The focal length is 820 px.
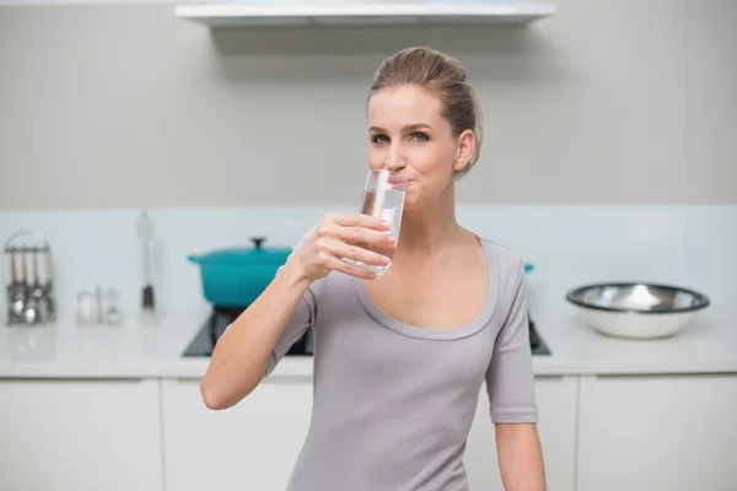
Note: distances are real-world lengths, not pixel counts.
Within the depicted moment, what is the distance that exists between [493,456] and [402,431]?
87 centimetres

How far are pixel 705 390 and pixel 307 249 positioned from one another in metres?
1.38

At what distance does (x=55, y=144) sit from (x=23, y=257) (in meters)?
0.38

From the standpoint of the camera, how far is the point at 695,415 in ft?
6.83

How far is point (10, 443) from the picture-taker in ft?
6.85

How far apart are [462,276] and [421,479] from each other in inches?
13.7

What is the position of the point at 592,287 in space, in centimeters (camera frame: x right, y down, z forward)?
(68, 13, 246)

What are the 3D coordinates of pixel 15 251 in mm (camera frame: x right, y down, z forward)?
(-1066, 17, 2461)

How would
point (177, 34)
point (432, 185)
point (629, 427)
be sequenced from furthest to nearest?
point (177, 34) > point (629, 427) > point (432, 185)

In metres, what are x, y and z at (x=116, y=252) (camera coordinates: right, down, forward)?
(-0.81, 0.02, 2.62)

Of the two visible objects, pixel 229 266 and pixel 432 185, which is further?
pixel 229 266

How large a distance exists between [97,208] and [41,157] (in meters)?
0.24

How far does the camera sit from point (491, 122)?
2.56 metres

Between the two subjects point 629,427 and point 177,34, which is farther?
point 177,34

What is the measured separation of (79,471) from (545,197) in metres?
1.58

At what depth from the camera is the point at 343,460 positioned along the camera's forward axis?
128cm

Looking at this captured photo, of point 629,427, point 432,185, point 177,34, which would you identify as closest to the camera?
point 432,185

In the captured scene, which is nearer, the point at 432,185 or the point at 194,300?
the point at 432,185

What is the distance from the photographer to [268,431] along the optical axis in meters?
2.08

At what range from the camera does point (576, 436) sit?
6.82ft

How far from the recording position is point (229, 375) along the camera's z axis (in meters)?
1.20

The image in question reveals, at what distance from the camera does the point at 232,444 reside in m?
2.08

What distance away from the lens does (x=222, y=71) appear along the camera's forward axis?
8.34 ft
